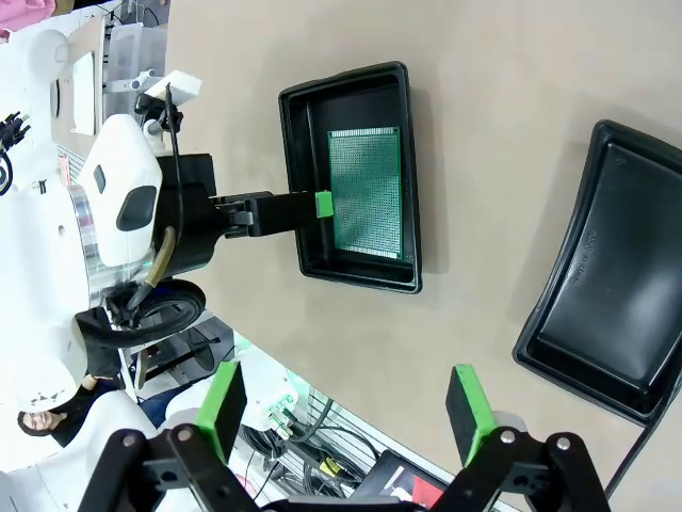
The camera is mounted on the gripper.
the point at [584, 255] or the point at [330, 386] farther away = the point at [330, 386]
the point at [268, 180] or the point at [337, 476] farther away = the point at [337, 476]
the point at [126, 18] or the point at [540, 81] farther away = the point at [126, 18]
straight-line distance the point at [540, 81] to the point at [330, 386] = 41 centimeters
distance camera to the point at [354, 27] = 30 centimeters
